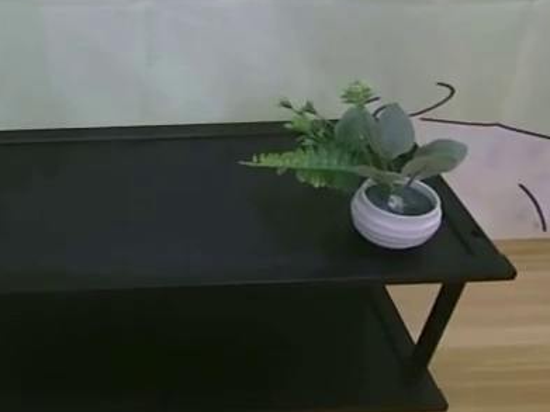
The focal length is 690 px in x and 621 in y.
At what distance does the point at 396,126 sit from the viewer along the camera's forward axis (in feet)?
1.85

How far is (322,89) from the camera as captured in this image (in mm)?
671

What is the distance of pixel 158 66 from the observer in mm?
613

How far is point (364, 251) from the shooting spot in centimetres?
57.8

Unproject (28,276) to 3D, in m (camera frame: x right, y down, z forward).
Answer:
(-0.186, 0.062, 0.511)

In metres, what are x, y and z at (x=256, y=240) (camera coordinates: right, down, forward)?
(-0.016, 0.030, 0.577)

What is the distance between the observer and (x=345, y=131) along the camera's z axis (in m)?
0.55

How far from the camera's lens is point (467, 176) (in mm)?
804

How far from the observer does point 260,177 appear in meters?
0.63

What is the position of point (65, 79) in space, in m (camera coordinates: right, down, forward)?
(-0.186, -0.127, 0.597)

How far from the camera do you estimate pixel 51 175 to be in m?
0.58

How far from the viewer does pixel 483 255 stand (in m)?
0.58
